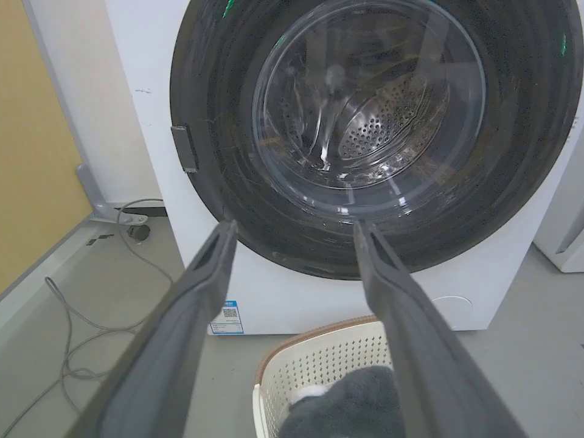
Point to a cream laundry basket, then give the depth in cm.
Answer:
(316, 359), 52.9 cm

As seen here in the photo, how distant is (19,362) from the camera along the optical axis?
0.666 meters

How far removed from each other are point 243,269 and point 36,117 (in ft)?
2.532

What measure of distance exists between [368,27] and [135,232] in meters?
0.943

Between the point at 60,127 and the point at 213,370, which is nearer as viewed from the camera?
the point at 213,370

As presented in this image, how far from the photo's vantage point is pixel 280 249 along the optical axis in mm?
470

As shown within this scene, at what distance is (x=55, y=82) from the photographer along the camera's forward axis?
0.855m

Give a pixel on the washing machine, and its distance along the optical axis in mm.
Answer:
[150,138], 409 mm

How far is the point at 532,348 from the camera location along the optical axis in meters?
0.605

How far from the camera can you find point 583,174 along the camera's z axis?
0.664 meters

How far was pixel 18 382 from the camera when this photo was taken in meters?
0.627

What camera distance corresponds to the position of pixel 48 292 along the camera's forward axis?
851 millimetres

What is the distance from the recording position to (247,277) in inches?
21.61

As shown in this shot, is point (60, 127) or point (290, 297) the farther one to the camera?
point (60, 127)

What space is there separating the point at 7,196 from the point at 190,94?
73.2 centimetres

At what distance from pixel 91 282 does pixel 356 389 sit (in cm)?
80.0

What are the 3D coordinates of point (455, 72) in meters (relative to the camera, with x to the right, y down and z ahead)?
(0.212, -0.191, 0.371)

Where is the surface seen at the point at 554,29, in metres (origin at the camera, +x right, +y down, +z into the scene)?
(0.276, -0.200, 0.285)

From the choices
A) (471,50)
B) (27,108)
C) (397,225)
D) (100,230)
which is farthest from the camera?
(100,230)
